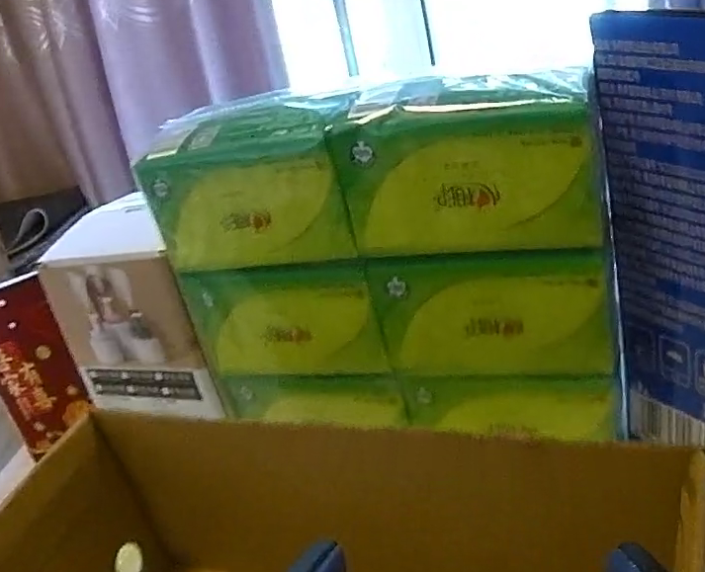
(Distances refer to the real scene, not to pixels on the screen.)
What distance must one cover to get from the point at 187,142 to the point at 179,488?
0.19 m

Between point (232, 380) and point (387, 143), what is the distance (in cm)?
20.4

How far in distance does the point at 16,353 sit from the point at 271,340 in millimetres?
232

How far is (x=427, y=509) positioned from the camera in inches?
12.90

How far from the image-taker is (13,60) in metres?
1.50

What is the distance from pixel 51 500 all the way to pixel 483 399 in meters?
0.25

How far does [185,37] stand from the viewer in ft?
4.41

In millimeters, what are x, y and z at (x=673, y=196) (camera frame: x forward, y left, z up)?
(334, -153, 47)

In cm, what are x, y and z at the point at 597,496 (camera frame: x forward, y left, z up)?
(28.3, -10.0, -8.6)

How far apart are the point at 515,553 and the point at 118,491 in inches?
9.14

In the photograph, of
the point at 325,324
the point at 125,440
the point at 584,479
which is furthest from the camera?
the point at 325,324

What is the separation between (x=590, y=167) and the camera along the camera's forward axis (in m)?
0.33

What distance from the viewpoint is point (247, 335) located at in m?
0.46

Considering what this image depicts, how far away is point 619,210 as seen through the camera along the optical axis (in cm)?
37.1

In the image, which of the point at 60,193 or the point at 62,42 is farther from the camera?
the point at 60,193

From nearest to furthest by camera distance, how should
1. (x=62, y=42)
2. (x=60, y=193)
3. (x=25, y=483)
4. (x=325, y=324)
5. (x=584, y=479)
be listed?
(x=584, y=479) < (x=25, y=483) < (x=325, y=324) < (x=62, y=42) < (x=60, y=193)

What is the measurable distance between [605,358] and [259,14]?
106.7cm

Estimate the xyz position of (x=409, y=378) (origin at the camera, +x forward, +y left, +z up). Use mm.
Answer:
(434, -34, -55)

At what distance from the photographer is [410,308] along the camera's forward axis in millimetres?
408

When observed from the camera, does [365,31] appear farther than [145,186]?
Yes

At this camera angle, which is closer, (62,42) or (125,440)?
(125,440)

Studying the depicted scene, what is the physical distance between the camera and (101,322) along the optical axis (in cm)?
49.7

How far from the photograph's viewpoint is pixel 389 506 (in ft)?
1.10
